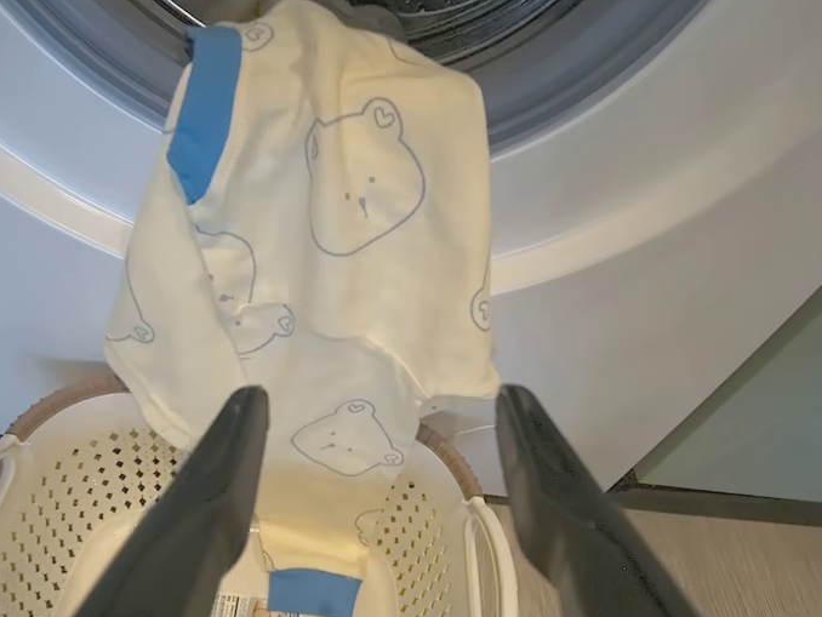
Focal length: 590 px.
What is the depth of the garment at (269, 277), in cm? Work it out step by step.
Physical size ≈ 19.3 cm
Edge pixels: (133, 236), (490, 345)
Size in pixels = √((490 − 133)² + (345 − 236)²) = 373 px
Distance = focal length × physical size / size in pixels = 590 × 19.3 / 373 = 30.5 cm
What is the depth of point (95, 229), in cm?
31.6
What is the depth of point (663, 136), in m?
0.280
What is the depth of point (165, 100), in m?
0.281
